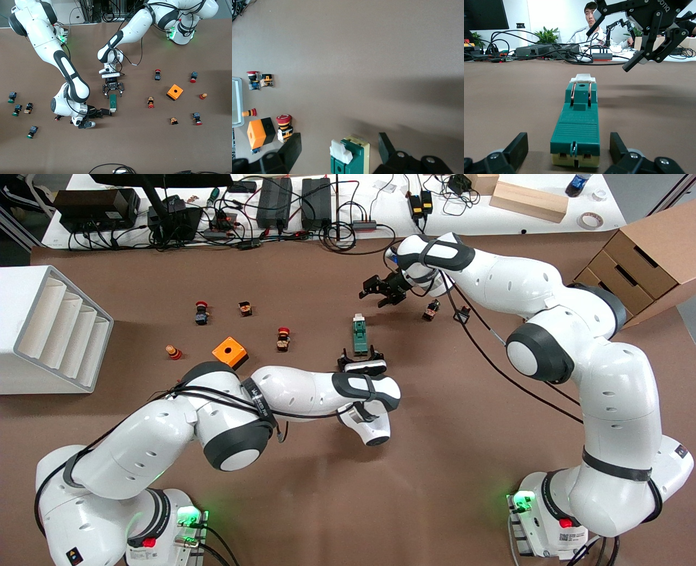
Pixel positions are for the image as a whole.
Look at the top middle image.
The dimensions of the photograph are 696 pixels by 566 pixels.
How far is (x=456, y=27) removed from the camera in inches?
5.60

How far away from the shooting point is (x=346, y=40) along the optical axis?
24.3 centimetres

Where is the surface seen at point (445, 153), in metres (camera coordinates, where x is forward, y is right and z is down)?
(0.156, 0.108, 0.075)

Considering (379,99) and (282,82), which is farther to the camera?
(282,82)

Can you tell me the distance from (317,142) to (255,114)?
0.488 m

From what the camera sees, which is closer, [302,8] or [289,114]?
[302,8]

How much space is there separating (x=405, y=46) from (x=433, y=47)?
3.1 centimetres

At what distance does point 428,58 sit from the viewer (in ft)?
0.529

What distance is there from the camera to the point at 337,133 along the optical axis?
0.275m

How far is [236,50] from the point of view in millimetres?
841

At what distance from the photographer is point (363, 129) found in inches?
9.13

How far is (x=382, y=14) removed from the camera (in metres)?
0.195

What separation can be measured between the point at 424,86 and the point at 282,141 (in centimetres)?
39.0

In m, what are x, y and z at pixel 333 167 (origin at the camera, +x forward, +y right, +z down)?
(0.216, -0.024, 0.125)

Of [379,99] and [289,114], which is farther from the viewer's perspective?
[289,114]

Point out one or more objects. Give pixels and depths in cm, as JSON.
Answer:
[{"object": "red button", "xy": [284, 127], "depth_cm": 39.2}, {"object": "white lever", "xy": [341, 151], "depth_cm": 19.6}, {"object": "orange box", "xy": [259, 132], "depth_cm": 47.0}]

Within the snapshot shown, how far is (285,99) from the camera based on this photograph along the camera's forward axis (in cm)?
42.3

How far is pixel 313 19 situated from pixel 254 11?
43.4 centimetres
